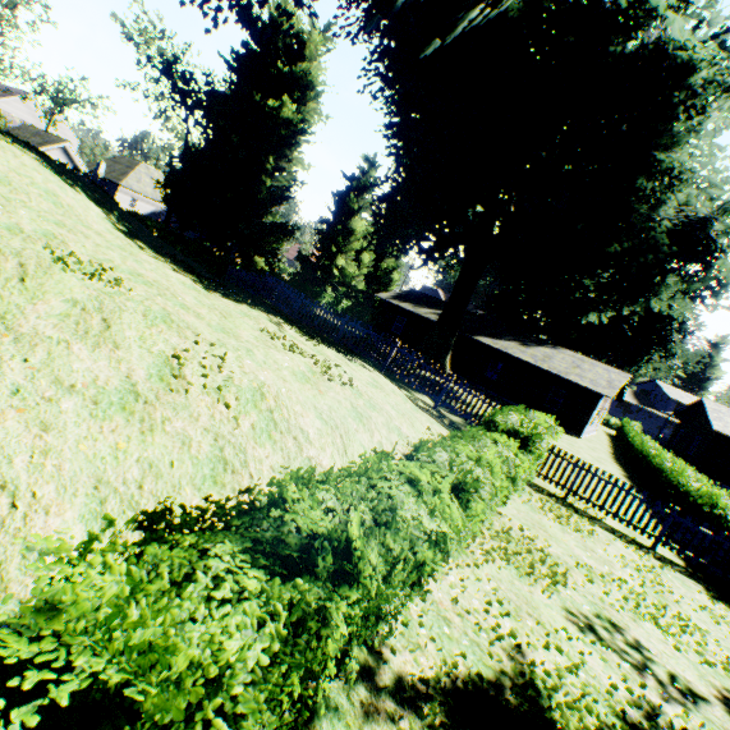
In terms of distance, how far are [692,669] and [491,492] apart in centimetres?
476

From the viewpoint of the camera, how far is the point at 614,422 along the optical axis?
54.2m

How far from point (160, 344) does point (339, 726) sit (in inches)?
204

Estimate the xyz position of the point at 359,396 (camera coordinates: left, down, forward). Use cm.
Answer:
(14, 78, 1023)

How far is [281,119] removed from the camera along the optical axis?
3409 cm

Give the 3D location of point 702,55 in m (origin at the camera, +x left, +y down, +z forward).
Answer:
(-12.95, -11.92, 15.79)

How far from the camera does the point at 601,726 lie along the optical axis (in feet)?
16.1

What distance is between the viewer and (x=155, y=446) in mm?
5080

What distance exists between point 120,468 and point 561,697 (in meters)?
5.89

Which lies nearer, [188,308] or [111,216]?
[188,308]

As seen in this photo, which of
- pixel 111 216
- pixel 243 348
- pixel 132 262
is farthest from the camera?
pixel 111 216

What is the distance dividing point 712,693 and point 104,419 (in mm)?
9706

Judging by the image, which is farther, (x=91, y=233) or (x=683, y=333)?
(x=683, y=333)

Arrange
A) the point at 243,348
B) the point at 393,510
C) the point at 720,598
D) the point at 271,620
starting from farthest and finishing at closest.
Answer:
the point at 720,598
the point at 243,348
the point at 393,510
the point at 271,620

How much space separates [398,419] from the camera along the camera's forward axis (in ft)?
35.7

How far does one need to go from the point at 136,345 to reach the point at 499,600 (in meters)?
6.65

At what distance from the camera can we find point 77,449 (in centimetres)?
441

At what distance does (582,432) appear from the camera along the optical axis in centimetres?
3015

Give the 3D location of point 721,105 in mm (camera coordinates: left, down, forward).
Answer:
(-14251, -10419, 16554)

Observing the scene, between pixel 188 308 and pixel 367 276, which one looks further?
pixel 367 276

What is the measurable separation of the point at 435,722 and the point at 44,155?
709 inches

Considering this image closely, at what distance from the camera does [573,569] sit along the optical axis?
8763 mm

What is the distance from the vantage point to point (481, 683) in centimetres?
481
